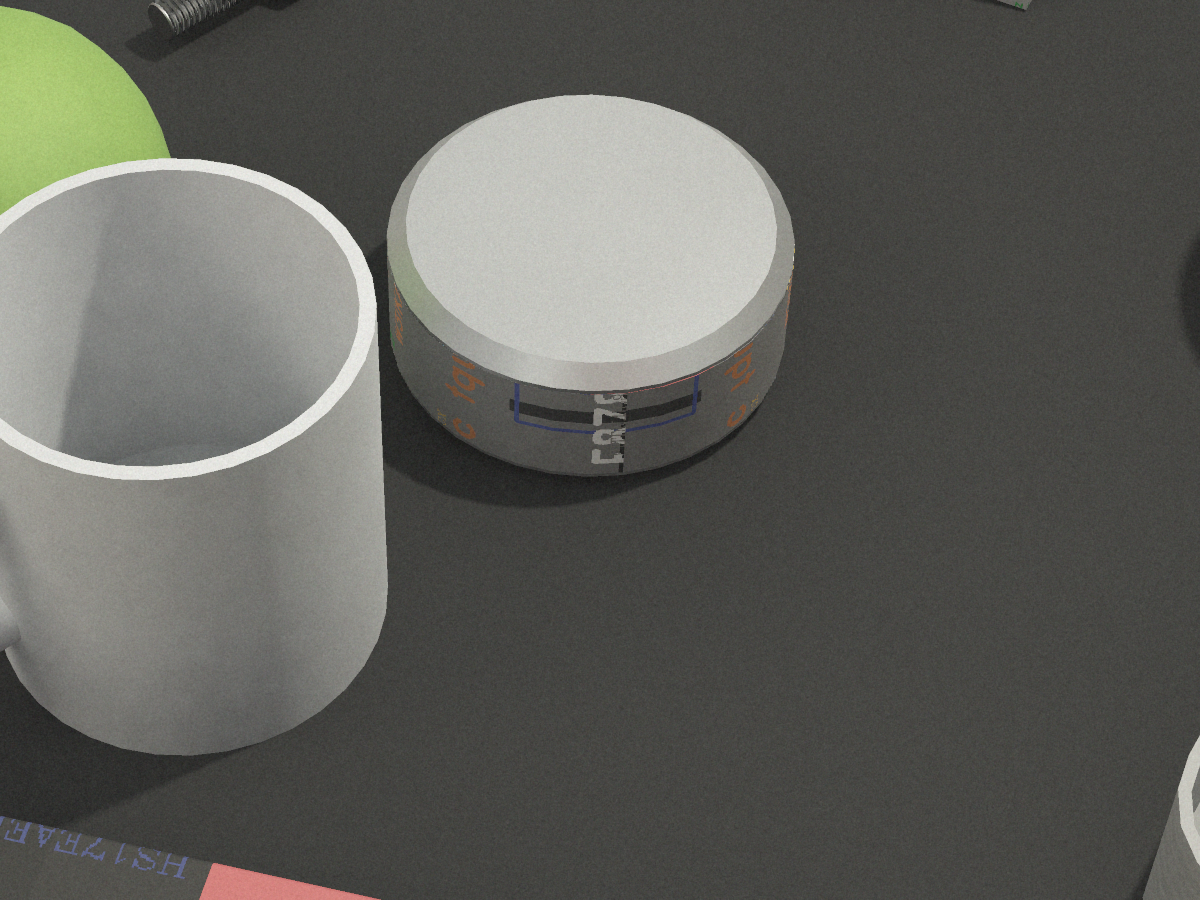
Depth estimate for the can near (589, 284), please. Measure in centimetres. Reply in plain English.
=> Its depth is about 60.7cm.
Give the 3D distance separating the point at (302, 794) and the can near (589, 284). Measure in centimetres. Reply in plain English.
=> About 12.0cm, straight-line.
What's the length of the vector from the point at (852, 146) to the point at (46, 345), in centimetres? Reply in plain English.
=> Approximately 20.4cm.
Of the point at (46, 345) and the point at (857, 92), which one is farther from the camera? Reply in plain English.
=> That's the point at (857, 92).
